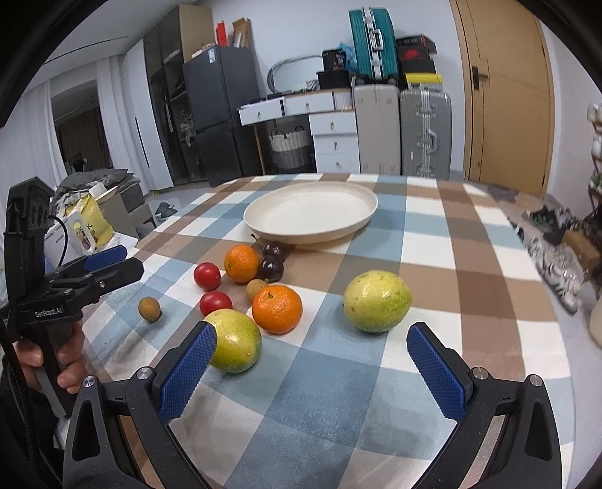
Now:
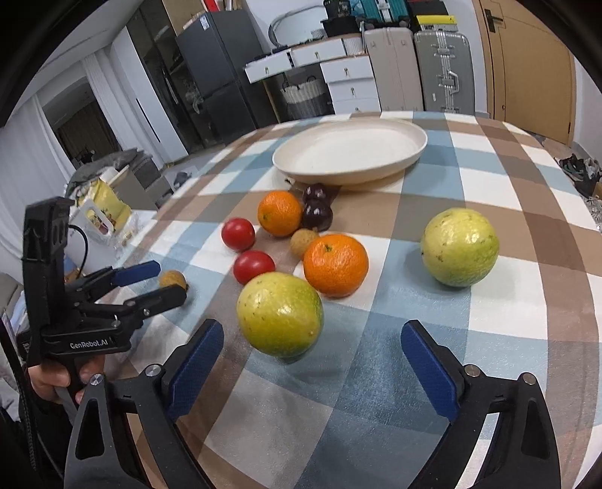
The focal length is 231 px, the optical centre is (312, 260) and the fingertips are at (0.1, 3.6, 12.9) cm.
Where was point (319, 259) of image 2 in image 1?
[262, 303]
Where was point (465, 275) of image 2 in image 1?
[373, 323]
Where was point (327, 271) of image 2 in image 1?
[268, 312]
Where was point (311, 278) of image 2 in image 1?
[256, 317]
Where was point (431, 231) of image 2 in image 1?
[350, 287]
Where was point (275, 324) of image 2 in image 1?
[224, 344]
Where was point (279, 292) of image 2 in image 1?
[229, 322]
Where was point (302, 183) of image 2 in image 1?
[265, 239]
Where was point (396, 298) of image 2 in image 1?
[322, 338]
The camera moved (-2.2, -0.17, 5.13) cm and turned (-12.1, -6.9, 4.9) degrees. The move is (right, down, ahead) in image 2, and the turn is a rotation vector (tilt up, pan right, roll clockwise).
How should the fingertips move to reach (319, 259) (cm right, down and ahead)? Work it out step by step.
Same point in image 1: (262, 303)
Lens distortion: small
With the camera's turn undone = (262, 303) rotated by (12.1, 6.9, -4.9) degrees = (293, 256)
Parallax in x = 293 - 319 = -26 px
Pixels from centre = 293 - 312 = -19 px
Depth = (focal length · move right - pixels from centre · move ahead) / parallax = (231 · (-2.2) - (-19) · 5.13) / (-26) = (-508.2 - (-97.47)) / (-26) = -410.73 / (-26) = 15.8 cm
Right of the camera = (x - centre x) · depth / focal length = (319 - 312) · 15.8 / 231 = 0.5 cm
Down from the camera = (y - centre y) · depth / focal length = (259 - 260) · 15.8 / 231 = -0.1 cm
Offset = (right, down, depth) - fingertips = (0.5, -0.1, 15.8) - (0.1, 3.6, 12.9) = (0.4, -3.7, 2.9) cm
Between the fingers? no
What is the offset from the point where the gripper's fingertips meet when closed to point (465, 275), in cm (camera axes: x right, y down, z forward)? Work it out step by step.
Same point in image 1: (373, 323)
Lens distortion: too large to triangulate
Estimated depth ≈ 12.0 cm
Right of the camera ≈ 9.4 cm
Down from the camera ≈ 1.0 cm
Offset = (right, down, depth) - fingertips = (9.4, 1.0, 12.0) - (0.1, 3.6, 12.9) = (9.3, -2.6, -0.9) cm
Between the fingers? no
